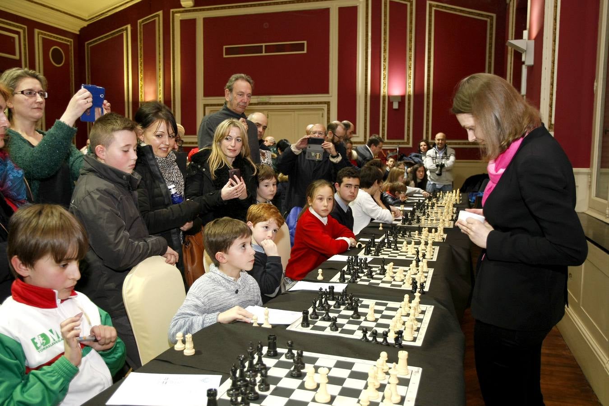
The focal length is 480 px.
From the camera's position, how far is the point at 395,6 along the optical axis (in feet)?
31.7

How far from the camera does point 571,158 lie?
438 cm

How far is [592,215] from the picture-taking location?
3.92 meters

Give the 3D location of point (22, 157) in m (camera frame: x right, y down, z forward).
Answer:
(-1.31, -0.21, 2.24)

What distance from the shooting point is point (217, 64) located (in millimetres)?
10859

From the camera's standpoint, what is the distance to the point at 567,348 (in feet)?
11.7

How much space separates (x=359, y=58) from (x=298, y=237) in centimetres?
748

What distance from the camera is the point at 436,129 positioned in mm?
9773

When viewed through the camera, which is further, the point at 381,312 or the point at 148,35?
the point at 148,35

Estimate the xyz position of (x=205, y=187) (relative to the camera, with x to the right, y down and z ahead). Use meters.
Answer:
(-0.64, -0.10, 3.12)

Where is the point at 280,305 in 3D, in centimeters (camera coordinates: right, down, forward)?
(-10, 43, 201)

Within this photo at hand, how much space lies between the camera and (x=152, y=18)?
36.8 feet

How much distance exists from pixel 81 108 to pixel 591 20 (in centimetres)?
407

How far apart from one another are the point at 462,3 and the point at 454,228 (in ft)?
23.3

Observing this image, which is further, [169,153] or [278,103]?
[278,103]

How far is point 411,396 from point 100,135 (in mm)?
1735

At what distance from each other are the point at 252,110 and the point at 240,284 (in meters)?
9.11

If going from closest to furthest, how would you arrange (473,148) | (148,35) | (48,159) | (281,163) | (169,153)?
1. (48,159)
2. (169,153)
3. (281,163)
4. (473,148)
5. (148,35)

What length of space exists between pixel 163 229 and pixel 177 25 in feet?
31.6

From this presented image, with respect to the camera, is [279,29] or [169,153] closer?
[169,153]

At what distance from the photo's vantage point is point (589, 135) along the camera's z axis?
421 cm

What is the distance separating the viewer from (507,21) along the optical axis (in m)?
9.05

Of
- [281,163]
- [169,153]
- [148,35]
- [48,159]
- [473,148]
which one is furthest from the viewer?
[148,35]
